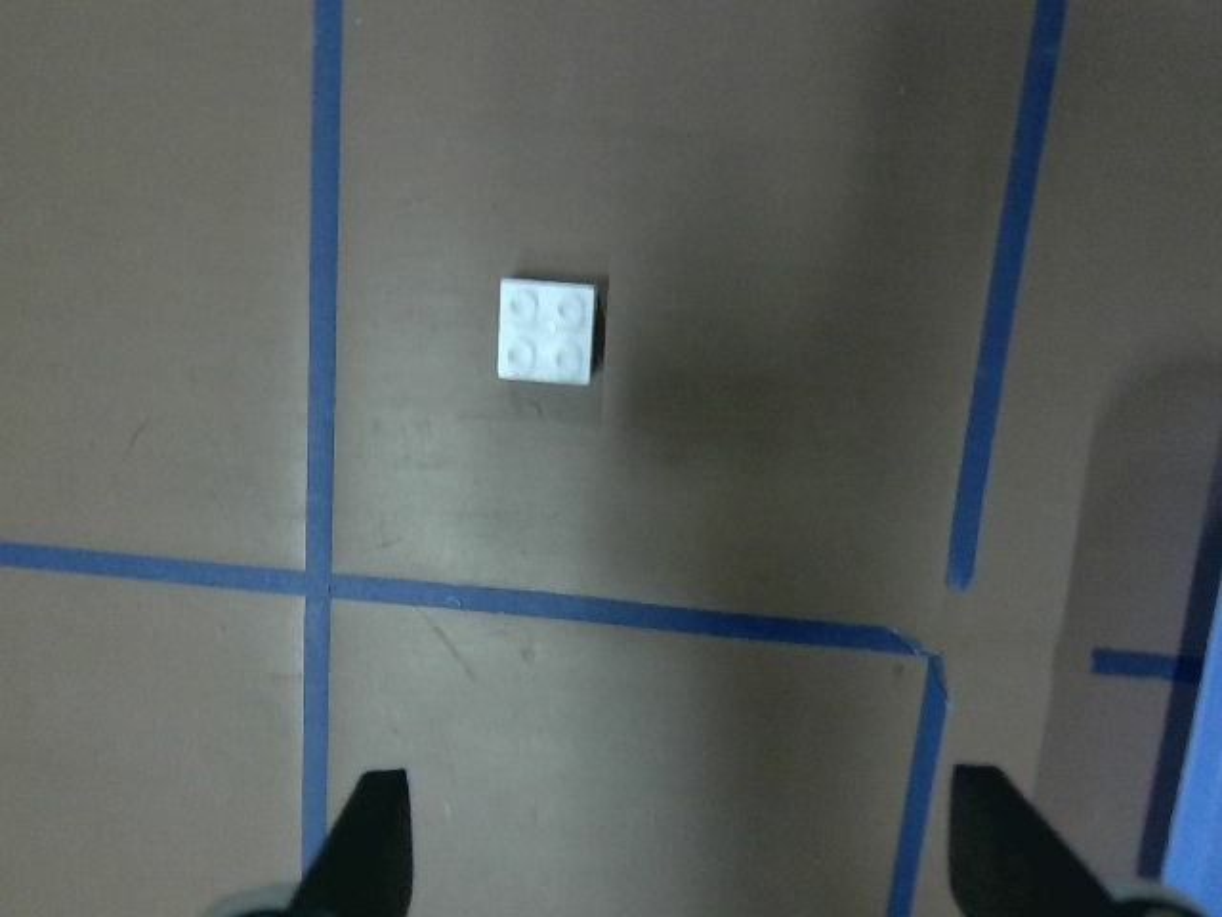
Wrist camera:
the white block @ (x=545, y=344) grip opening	0.032 m.
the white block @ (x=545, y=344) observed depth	0.300 m.
